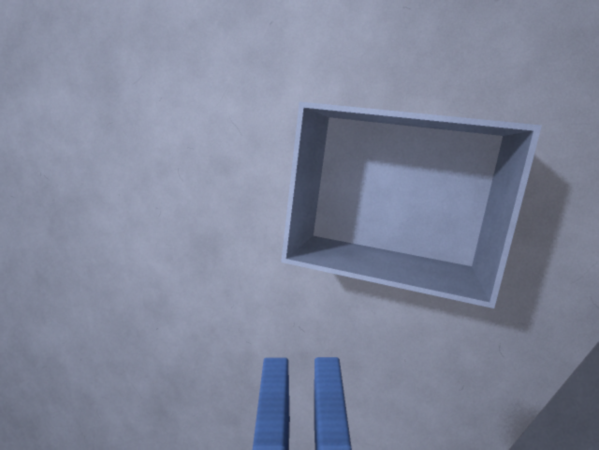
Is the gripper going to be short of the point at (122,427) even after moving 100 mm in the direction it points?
Yes.
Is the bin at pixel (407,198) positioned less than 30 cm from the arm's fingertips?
Yes.
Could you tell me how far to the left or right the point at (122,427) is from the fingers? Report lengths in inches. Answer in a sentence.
The off-center distance of the point at (122,427) from the gripper centerline is 8.0 in left.
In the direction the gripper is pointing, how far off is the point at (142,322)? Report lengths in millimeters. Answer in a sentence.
The remaining forward travel before the fingers are even with the point at (142,322) is 242 mm.
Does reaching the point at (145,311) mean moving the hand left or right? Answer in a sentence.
The lateral correction needed for the point at (145,311) is to the left.
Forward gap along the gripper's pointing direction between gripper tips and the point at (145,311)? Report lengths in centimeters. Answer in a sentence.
The approach-axis offset between the TCP and the point at (145,311) is 24.4 cm.
